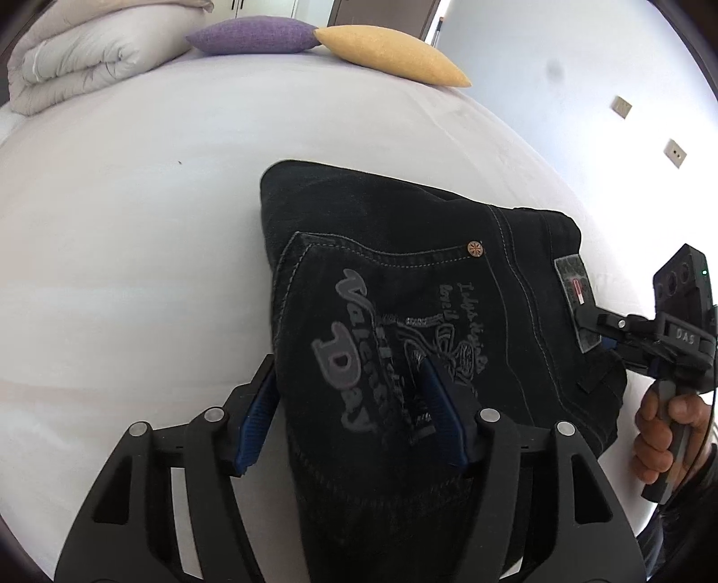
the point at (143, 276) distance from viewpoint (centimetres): 16
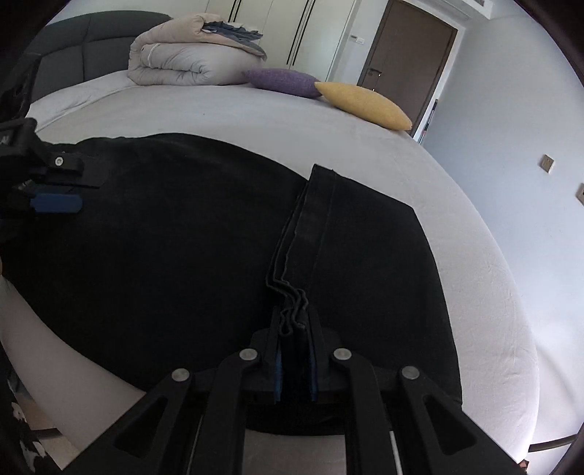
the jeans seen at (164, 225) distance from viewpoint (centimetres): 15
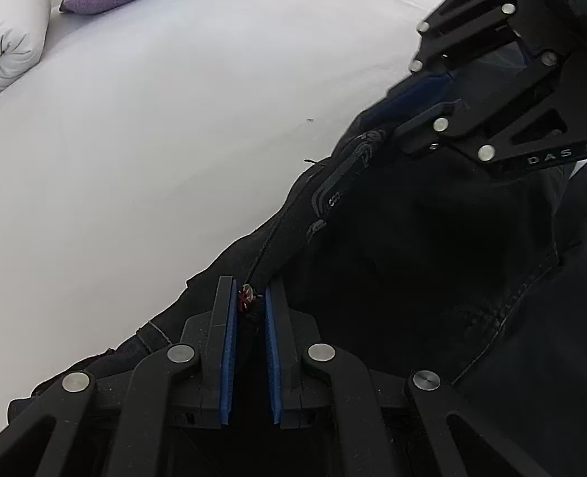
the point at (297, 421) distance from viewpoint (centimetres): 7
